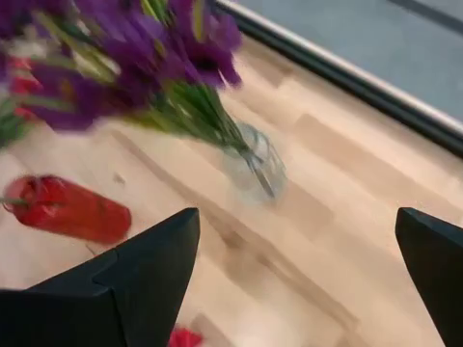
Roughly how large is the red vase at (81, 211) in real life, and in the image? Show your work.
Real span ≈ 13.0 cm
Edge pixels: (5, 190), (130, 226)
Span in pixels = sqrt((130 - 5)^2 + (226 - 190)^2) = 130 px
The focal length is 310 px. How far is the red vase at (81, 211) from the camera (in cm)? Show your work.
Distance = focal length * real span / span in pixels = 310 * 13.0 / 130 = 31.0 cm
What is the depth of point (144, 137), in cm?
43.1
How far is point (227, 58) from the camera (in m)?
0.13
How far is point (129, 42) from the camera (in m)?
0.12
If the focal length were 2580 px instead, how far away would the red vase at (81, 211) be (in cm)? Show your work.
Distance = focal length * real span / span in pixels = 2580 * 13.0 / 130 = 258.0 cm
